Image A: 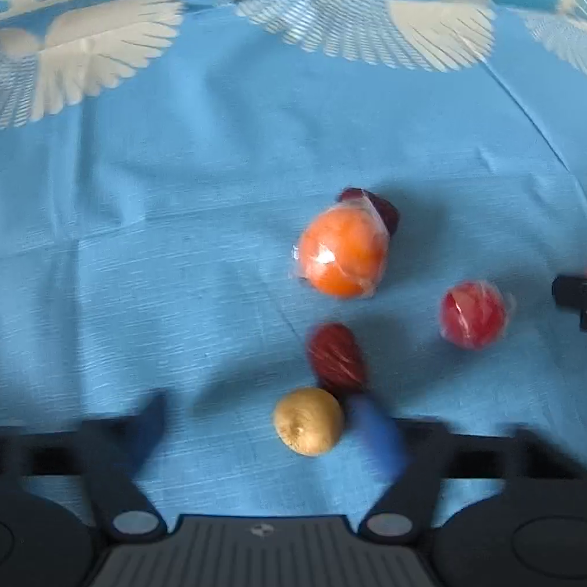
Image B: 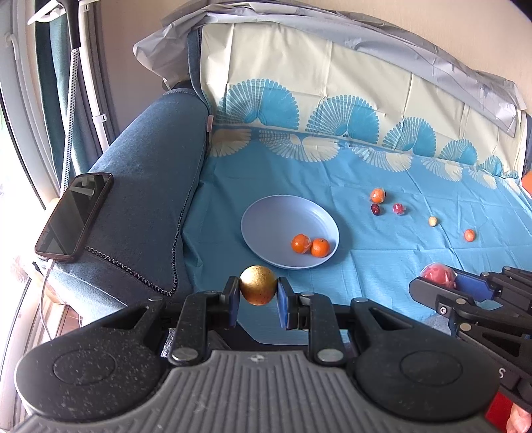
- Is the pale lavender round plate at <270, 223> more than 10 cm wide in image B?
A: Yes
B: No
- A: Yes
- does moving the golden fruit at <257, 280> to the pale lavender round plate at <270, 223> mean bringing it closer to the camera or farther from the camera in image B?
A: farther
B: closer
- A: farther
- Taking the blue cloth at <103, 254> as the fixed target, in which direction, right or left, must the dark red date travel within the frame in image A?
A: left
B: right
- A: left
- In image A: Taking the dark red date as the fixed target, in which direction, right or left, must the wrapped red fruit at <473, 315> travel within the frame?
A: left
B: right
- A: left
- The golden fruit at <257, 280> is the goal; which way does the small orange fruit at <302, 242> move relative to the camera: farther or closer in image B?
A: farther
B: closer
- B: closer
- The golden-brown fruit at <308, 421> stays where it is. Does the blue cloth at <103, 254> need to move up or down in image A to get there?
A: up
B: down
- B: down
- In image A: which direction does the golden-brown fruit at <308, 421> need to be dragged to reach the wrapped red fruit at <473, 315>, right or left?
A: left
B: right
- B: right
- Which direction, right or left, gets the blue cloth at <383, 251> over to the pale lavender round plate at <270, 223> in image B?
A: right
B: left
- B: left
